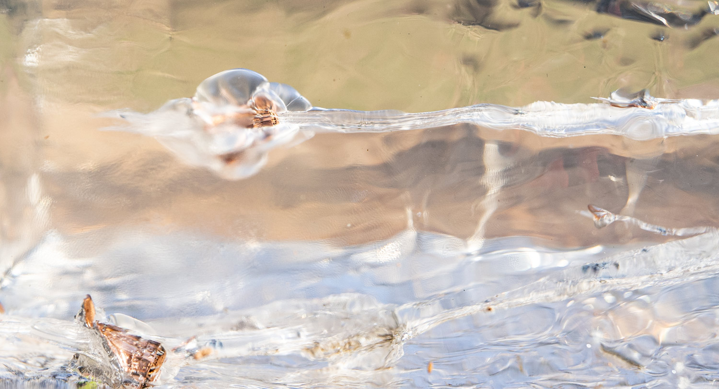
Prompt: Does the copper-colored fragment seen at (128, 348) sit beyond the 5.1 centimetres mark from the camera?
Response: yep

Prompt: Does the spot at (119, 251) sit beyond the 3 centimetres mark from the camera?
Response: yep

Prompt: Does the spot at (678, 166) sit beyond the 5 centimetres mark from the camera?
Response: yep

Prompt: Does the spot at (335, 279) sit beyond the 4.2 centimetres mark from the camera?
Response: yep

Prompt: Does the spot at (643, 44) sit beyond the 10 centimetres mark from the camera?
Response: nope

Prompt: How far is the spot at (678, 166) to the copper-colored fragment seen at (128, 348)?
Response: My estimate is 8.9 centimetres.

